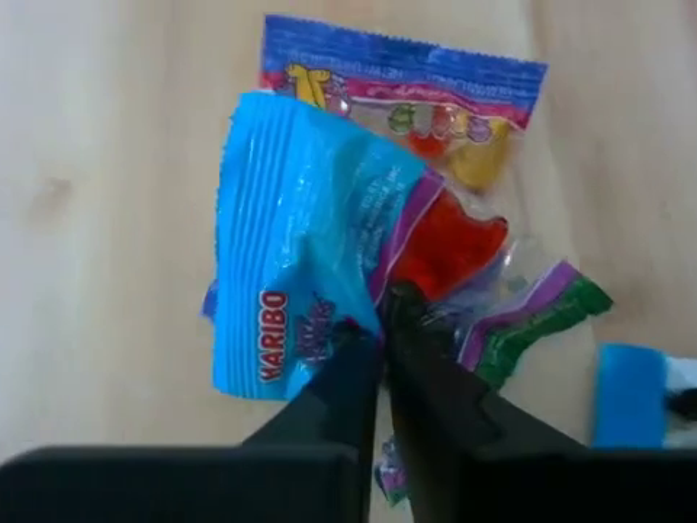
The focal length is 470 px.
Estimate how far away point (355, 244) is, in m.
0.098
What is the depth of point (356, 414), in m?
0.066
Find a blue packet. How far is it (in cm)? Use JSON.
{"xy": [327, 195], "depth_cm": 9.5}
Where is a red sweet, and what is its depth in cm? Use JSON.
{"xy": [453, 244], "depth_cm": 10.4}
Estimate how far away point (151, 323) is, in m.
0.124
